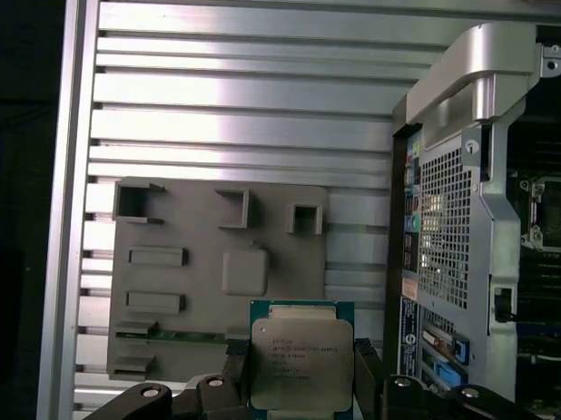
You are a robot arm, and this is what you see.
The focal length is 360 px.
> what's the gap in depth from pixel (106, 197) to pixel (41, 164)
a) 56.4 in b) 19.7 in c) 11.7 in d) 33.3 in
d) 33.3 in
> quick q: the cpu seen at (301, 359) farther from cam than pixel (46, 159)?
a) No b) Yes
a) No
> Report the depth value at pixel (95, 250).
a) 15.0 in b) 8.4 in c) 26.8 in
a) 15.0 in
> Not the pixel distance, the real one: how far is the cpu seen at (301, 359) from pixel (41, 164)?
a) 226.5 in b) 54.4 in c) 111.0 in
b) 54.4 in
> What's the z-distance of pixel (185, 248) from the camera?
a) 21.1 in b) 43.6 in c) 14.6 in d) 30.3 in
c) 14.6 in
> Give the depth of pixel (409, 165) relative to the camera.
a) 13.9 in b) 7.5 in c) 25.6 in
a) 13.9 in
